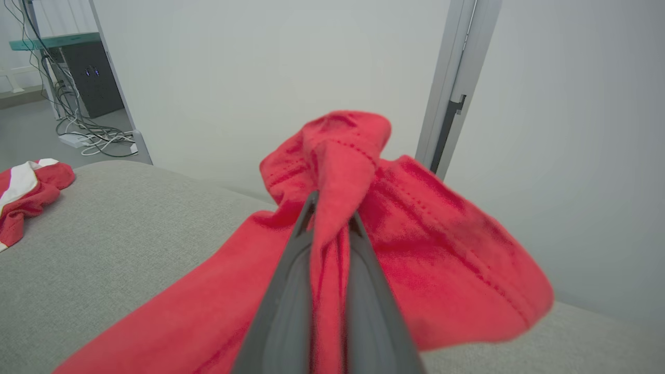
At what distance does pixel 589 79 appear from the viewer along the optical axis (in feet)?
1.113

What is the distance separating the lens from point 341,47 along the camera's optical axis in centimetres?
47.1

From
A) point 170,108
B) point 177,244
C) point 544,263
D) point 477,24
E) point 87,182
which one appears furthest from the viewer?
point 170,108

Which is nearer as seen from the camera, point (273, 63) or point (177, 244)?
point (177, 244)

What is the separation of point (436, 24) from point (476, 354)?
440mm

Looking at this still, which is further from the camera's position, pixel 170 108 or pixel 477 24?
pixel 170 108

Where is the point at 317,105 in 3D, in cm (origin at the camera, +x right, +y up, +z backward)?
(-3.1, 17.3, -55.1)

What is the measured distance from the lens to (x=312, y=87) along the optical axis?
53.5 centimetres

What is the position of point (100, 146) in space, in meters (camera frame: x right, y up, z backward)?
(-1.227, 0.202, -1.307)

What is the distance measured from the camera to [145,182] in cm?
42.4

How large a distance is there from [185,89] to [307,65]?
411mm

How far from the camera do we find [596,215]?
0.411 metres

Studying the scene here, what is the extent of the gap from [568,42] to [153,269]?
0.595m

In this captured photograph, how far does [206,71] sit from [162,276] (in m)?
0.562

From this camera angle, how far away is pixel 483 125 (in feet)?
1.415

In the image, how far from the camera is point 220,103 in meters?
0.674

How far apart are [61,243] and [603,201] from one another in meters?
0.782

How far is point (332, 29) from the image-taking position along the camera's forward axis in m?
0.463

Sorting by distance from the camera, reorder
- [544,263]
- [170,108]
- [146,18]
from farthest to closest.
1. [170,108]
2. [146,18]
3. [544,263]

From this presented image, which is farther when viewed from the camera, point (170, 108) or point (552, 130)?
point (170, 108)

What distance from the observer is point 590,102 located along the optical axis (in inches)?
13.79

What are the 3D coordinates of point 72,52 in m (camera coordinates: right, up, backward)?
(-1.465, 0.748, -1.349)

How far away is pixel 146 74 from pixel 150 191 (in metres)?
0.567
